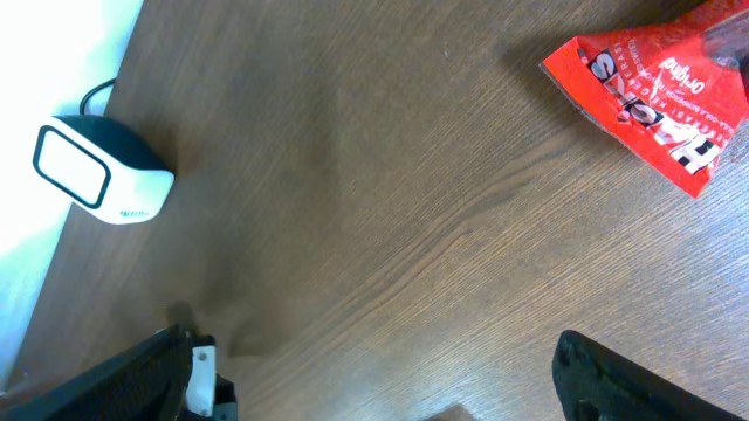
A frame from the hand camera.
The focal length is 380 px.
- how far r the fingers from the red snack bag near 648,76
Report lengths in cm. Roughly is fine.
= 22
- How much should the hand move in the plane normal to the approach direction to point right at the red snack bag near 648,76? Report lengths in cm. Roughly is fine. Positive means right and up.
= 15, 5
